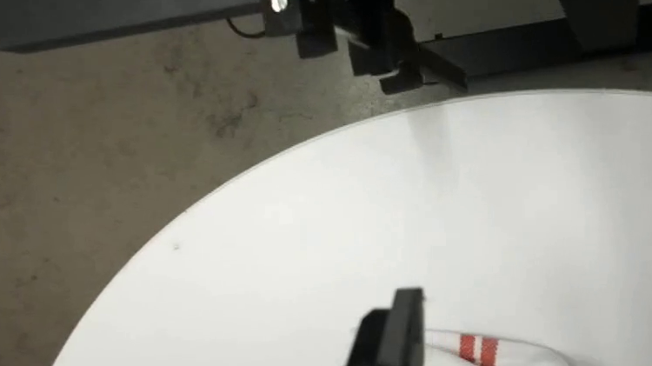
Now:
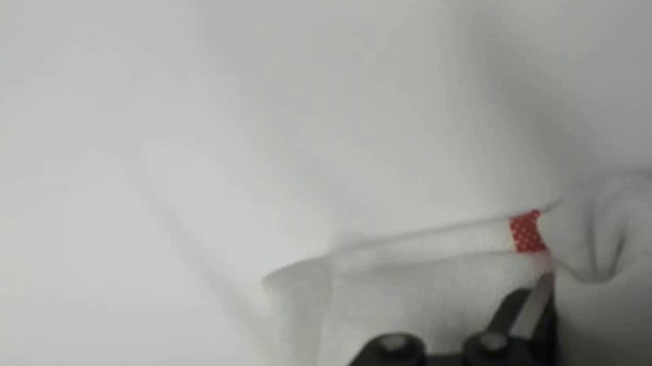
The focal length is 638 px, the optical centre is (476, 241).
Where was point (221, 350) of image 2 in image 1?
[313, 343]
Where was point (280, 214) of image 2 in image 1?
[367, 296]
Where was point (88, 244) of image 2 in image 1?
[274, 272]
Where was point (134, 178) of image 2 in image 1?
[309, 254]
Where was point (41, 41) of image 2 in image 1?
[296, 184]
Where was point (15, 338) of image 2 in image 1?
[216, 298]
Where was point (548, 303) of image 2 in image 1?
on the gripper
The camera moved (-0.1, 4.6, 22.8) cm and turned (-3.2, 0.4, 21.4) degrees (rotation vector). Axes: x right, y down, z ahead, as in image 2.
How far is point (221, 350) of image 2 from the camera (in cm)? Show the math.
Match in image 1: (313, 343)
Lens distortion: small
Corrected for the turn = (313, 343) rotated by (3.2, -0.4, -21.4) degrees = (352, 360)
Shift in x = 352 - 221 = 131 px
Pixels from centre = 352 - 476 = -124 px
Depth = (focal length * move right - pixels from centre * move ahead) / shift = (638 * (-0.1) - (-124) * 22.8) / 131 = (-63.8 - (-2827.2)) / 131 = 2763.4 / 131 = 21.1 cm
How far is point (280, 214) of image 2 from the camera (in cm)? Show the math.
Match in image 1: (367, 296)
Lens distortion: small
Corrected for the turn = (367, 296) rotated by (3.2, -0.4, -21.4) degrees = (384, 298)
Shift in x = 384 - 280 = 104 px
Pixels from centre = 384 - 476 = -92 px
Depth = (focal length * move right - pixels from centre * move ahead) / shift = (638 * (-0.1) - (-92) * 22.8) / 104 = (-63.8 - (-2097.6)) / 104 = 2033.8 / 104 = 19.6 cm
